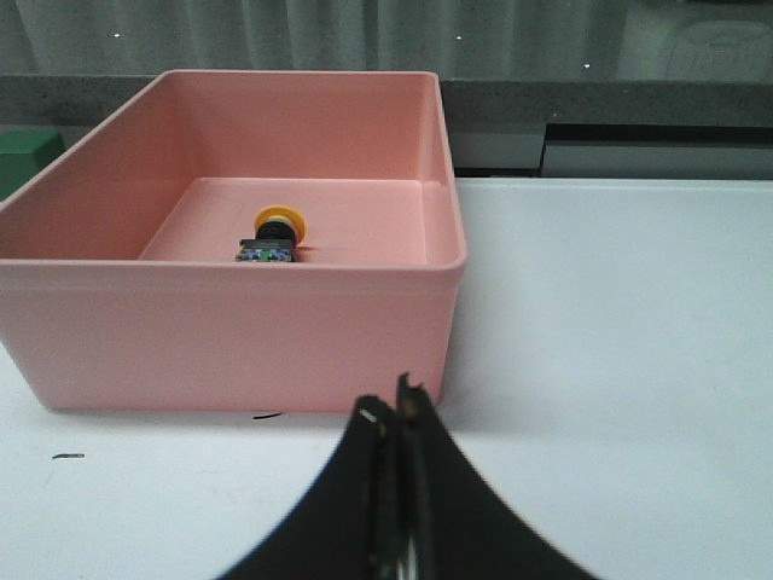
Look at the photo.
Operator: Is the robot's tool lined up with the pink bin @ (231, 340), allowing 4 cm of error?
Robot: no
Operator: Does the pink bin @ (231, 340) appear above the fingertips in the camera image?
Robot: yes
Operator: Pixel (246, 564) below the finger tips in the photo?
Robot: yes
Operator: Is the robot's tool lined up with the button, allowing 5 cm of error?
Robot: no
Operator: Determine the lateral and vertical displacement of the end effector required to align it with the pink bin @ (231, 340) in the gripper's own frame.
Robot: 7.8 cm to the left, then 6.1 cm down
